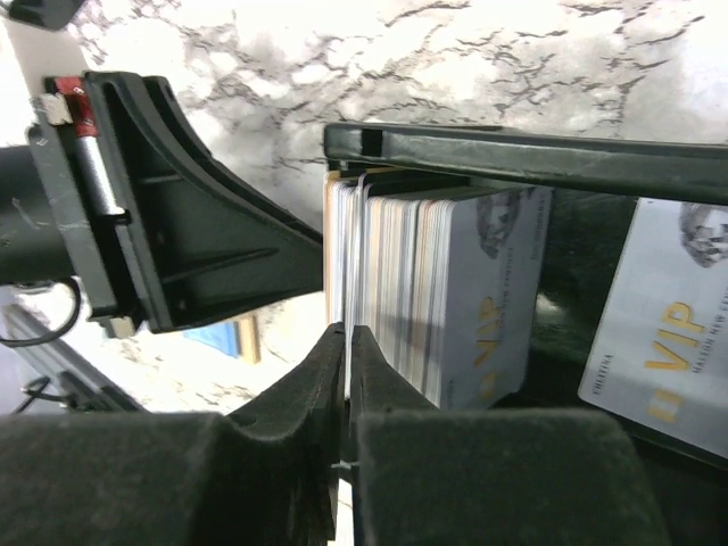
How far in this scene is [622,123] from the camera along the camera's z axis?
14.7 centimetres

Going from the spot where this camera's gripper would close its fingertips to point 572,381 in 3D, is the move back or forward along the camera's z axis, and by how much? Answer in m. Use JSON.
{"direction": "forward", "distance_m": 0.028}

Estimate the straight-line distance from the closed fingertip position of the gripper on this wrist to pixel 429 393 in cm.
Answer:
3.4

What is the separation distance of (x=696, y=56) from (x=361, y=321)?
5.30 inches

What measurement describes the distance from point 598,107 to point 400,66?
3.21 inches

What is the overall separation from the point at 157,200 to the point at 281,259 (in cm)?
5.4

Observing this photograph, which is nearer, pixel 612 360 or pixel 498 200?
pixel 498 200

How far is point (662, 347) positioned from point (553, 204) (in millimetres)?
62

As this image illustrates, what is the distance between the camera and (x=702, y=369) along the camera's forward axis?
145mm

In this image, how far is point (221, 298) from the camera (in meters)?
0.194

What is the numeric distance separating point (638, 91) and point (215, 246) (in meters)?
0.164

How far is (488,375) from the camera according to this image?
0.550 feet

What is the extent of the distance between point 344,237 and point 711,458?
14.4 cm

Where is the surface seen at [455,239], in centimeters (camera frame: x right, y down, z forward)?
(2.6, -1.1, 13.4)

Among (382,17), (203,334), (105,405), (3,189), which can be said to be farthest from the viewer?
(105,405)

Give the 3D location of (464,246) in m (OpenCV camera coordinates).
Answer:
(0.030, -0.009, 0.137)

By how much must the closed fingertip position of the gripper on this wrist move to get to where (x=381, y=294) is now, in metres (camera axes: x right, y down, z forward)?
(0.011, -0.013, 0.007)

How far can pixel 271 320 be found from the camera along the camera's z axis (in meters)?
0.286

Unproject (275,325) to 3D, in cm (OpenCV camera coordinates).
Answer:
(-5.8, 3.2, 28.4)

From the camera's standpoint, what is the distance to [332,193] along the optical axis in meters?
0.156

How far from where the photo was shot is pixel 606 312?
0.162 m

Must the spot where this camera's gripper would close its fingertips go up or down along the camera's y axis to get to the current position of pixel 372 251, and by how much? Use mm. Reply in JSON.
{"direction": "up", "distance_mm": 28}

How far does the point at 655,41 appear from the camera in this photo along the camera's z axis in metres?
0.137

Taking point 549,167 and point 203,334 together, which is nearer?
point 549,167

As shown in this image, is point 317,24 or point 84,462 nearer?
point 84,462

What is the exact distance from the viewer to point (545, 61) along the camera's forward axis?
0.156m

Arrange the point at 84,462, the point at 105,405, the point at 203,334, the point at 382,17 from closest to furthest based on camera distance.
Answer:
the point at 84,462, the point at 382,17, the point at 203,334, the point at 105,405
